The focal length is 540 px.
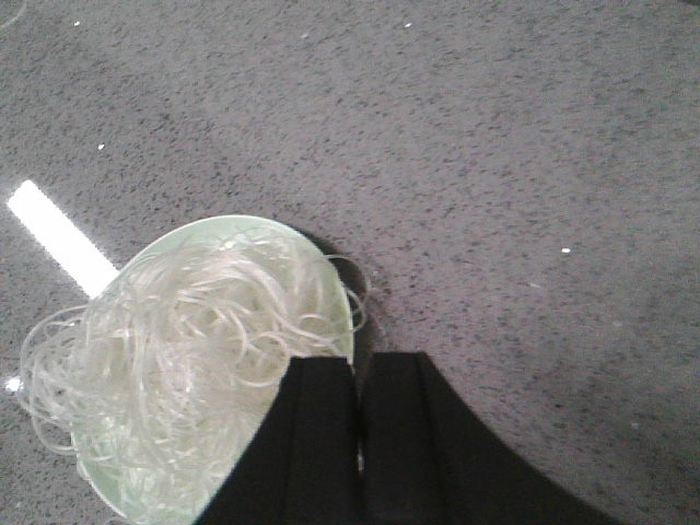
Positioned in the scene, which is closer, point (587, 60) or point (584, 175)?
point (584, 175)

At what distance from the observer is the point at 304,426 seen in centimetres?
8.6

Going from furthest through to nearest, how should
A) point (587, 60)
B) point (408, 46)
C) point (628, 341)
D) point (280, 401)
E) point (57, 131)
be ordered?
point (57, 131) → point (408, 46) → point (587, 60) → point (628, 341) → point (280, 401)

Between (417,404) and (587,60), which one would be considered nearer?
(417,404)

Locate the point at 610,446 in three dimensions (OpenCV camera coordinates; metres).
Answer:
(0.128, 0.096, 0.264)

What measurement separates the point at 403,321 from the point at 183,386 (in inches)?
4.92

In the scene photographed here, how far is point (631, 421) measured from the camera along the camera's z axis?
0.870 ft

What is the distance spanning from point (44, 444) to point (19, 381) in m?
0.051

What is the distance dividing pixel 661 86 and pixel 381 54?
180 millimetres

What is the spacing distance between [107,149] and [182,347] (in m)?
0.233

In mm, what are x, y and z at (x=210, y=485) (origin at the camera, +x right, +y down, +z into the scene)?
(-68, 118, 272)

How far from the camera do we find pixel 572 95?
1.102 ft

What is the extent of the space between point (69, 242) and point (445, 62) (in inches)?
11.89

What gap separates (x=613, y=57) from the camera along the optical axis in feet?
1.108

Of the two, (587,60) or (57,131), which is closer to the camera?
(587,60)

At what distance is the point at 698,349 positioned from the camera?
268mm

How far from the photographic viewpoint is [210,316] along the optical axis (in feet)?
0.930

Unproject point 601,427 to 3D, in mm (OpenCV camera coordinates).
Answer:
(125, 87, 268)

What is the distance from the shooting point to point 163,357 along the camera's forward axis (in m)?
0.267

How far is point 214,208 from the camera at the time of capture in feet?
1.244

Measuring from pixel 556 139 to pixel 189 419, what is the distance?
0.260m

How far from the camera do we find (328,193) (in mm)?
357

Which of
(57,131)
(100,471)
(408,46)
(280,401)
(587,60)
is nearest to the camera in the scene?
(280,401)
